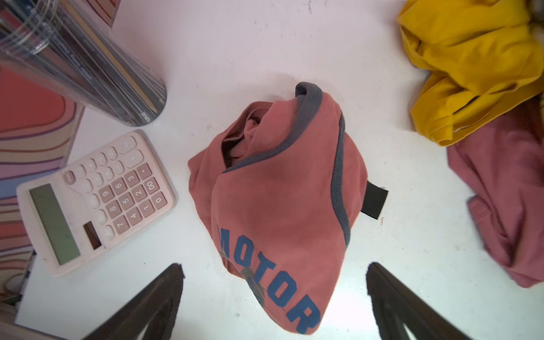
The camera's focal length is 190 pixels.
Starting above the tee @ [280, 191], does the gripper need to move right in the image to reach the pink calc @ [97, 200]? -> no
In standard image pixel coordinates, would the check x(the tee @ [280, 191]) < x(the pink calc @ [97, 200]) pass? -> no
